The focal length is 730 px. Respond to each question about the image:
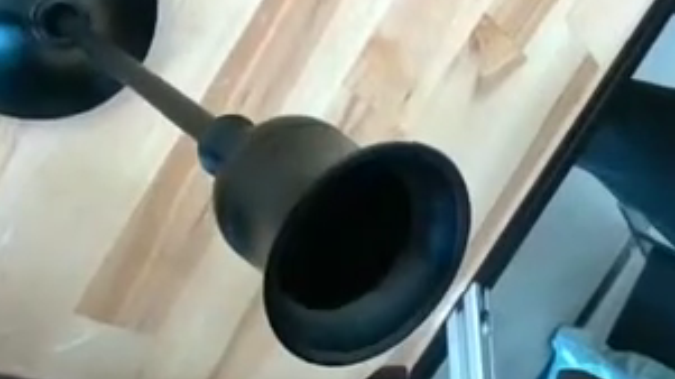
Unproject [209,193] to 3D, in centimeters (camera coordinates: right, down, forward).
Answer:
(-4.7, 0.2, 27.8)

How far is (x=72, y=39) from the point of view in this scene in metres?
0.22

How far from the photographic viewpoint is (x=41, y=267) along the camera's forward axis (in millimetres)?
254

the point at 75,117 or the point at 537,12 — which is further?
the point at 537,12

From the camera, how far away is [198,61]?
0.26 meters

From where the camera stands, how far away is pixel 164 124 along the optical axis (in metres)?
0.26

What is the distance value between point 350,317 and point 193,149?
17.3 centimetres

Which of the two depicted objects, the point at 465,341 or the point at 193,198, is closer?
the point at 193,198

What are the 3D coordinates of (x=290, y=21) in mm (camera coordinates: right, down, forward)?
(-16, -59, 270)

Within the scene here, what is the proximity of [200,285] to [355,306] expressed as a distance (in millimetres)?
196

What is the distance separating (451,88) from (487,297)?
135mm

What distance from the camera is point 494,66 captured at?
33.6cm

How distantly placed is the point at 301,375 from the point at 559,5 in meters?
0.21

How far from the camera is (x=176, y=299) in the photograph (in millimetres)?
288

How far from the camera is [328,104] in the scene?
0.962ft

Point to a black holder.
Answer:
(283,180)

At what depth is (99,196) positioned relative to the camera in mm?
256
